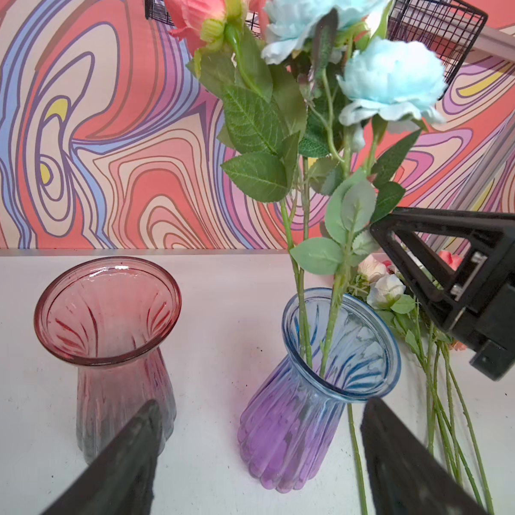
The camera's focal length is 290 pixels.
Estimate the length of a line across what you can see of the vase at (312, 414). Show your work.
Actual size ≈ 22.0 cm
Opposite edges: (281, 491), (359, 300)
Size in the image = √((359 − 281)² + (491 − 300)²) = 206 px
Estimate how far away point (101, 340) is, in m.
0.259
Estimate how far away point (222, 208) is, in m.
0.607
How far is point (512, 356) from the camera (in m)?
0.142
